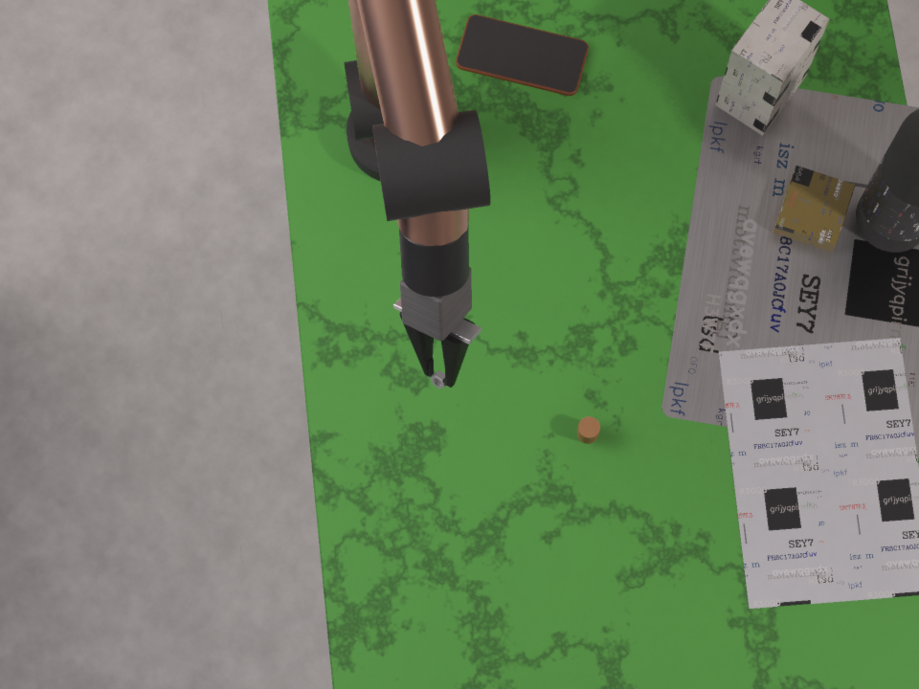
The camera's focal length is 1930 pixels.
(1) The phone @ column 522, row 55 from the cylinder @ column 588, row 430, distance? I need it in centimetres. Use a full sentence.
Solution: The direct distance between the phone @ column 522, row 55 and the cylinder @ column 588, row 430 works out to 47 centimeters.
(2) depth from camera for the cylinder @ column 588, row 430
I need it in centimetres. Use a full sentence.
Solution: The cylinder @ column 588, row 430 has a depth from the camera of 216 centimeters.
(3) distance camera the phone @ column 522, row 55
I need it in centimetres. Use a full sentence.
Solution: Along the camera's viewing axis, the phone @ column 522, row 55 is 231 centimeters out.
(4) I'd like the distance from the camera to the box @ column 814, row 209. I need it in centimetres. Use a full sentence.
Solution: From the viewpoint of this photo, the box @ column 814, row 209 is 224 centimeters away.
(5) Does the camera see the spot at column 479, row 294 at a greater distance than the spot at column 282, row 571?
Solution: No
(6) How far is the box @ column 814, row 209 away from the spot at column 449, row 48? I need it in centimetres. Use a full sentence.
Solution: The box @ column 814, row 209 and the spot at column 449, row 48 sit about 48 centimeters from each other.
